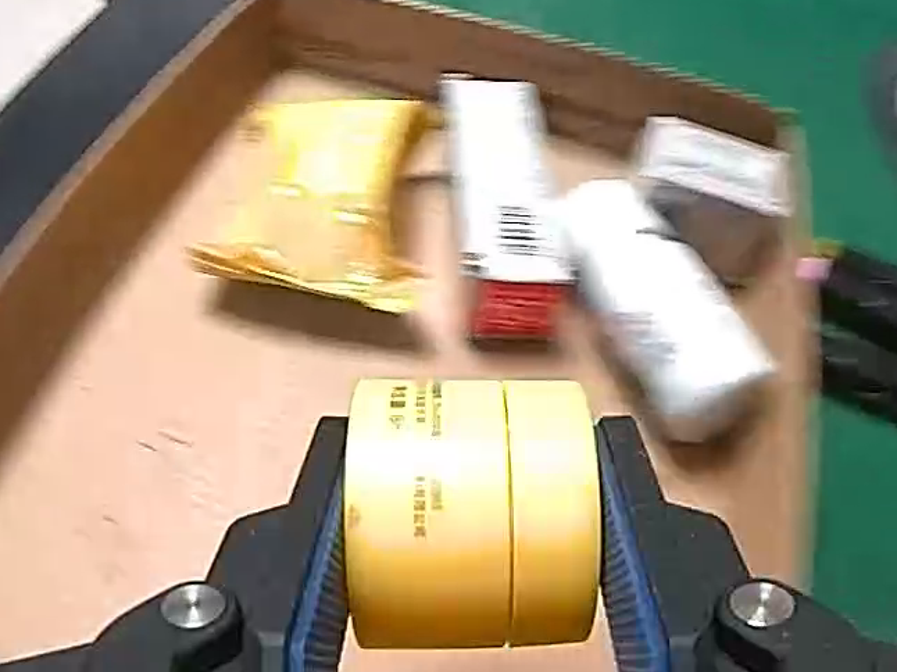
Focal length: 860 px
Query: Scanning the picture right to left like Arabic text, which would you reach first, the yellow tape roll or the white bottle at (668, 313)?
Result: the white bottle
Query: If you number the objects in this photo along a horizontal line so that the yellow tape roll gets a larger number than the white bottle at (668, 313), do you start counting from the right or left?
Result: right
